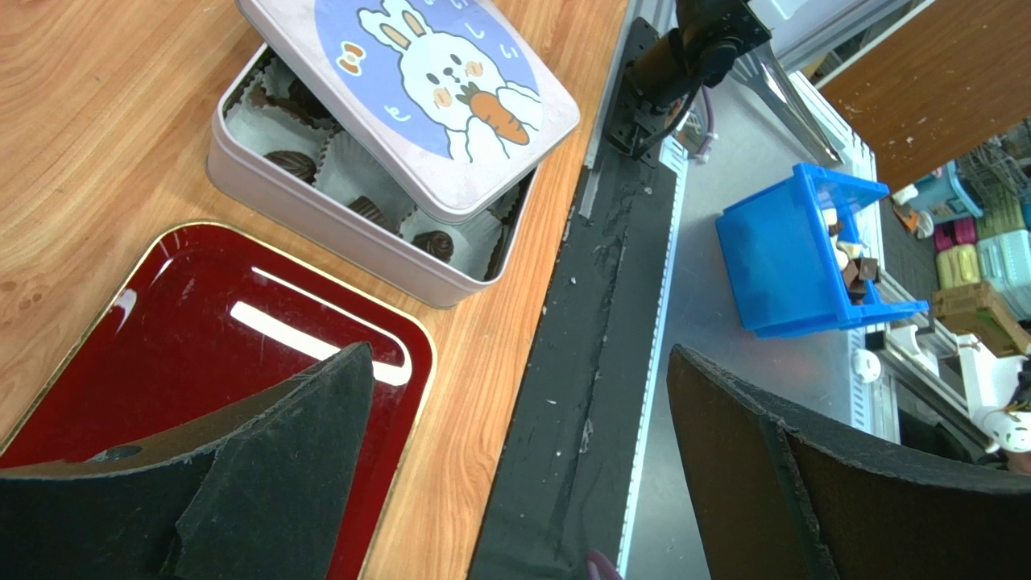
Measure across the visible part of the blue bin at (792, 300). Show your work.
Actual size ~ 15.4 cm
Edges: (794, 170), (838, 328)
Size in the image = sqrt((838 - 794)**2 + (328 - 170)**2) = 164 px
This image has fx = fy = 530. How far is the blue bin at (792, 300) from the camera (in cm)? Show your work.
Distance from the camera = focal length * actual size / size in the image = 530 * 15.4 / 164 = 49.8 cm
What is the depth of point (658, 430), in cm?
44.9
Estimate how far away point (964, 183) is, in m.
3.350
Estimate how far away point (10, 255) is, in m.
0.245
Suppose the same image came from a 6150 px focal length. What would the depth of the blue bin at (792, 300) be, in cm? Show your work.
Distance from the camera = focal length * actual size / size in the image = 6150 * 15.4 / 164 = 577.5 cm
